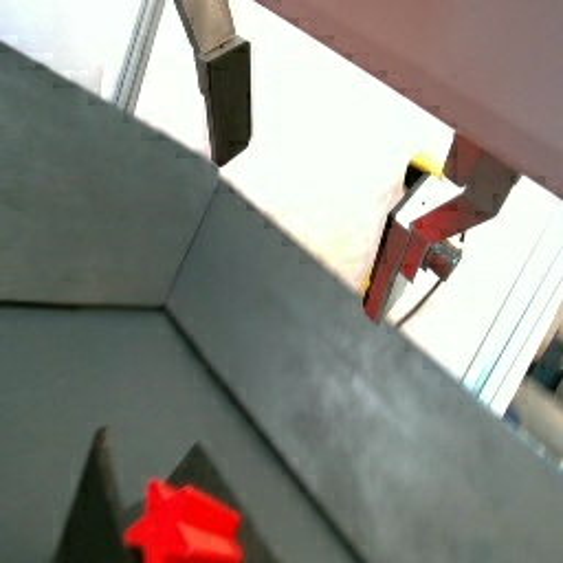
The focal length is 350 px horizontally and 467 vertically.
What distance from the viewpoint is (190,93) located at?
2.714 feet

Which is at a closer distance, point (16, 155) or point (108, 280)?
point (16, 155)

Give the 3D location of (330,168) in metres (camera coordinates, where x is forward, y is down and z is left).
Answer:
(0.588, -0.148, -0.096)

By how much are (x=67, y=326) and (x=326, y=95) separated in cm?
48.2

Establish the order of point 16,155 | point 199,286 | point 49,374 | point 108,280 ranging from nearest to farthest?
point 49,374
point 16,155
point 108,280
point 199,286

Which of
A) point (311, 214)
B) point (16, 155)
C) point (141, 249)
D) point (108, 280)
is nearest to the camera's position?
point (16, 155)

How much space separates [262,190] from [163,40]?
500mm

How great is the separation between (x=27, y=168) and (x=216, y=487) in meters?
0.32

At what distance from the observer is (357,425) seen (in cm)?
39.5

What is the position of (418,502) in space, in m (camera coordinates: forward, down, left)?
(0.353, 0.170, -0.149)

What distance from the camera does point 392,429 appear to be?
39.0cm

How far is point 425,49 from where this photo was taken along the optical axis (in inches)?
2.58

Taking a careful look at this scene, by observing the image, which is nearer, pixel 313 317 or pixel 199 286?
pixel 313 317

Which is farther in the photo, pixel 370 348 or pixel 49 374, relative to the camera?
pixel 370 348

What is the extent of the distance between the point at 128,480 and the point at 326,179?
1.495ft

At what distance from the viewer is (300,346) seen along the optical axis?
17.63 inches

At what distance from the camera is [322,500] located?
358 millimetres

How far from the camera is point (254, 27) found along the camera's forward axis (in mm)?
684

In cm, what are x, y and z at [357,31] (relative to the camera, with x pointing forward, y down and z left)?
(7.4, -4.1, -1.8)

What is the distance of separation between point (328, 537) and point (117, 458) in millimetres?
210

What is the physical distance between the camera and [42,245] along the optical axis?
14.25 inches

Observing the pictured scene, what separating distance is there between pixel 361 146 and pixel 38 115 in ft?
1.47

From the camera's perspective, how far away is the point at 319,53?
61.5cm
